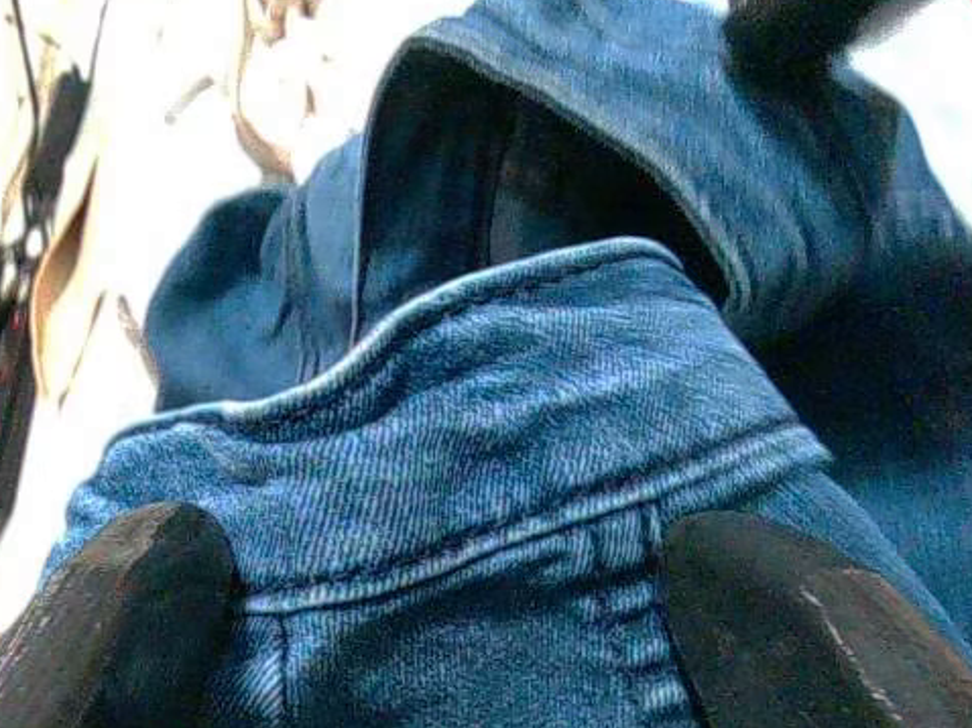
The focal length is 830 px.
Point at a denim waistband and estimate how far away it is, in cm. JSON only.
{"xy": [531, 383], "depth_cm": 10.6}
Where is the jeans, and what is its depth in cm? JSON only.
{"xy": [560, 316], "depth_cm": 11.0}
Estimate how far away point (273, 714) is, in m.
0.098
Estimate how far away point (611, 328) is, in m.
0.109
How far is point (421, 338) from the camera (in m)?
0.111
